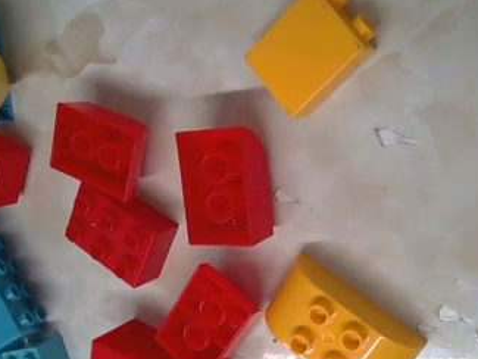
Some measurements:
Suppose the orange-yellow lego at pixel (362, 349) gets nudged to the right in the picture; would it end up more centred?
No.
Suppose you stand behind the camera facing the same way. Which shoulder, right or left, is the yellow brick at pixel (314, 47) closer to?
Right.
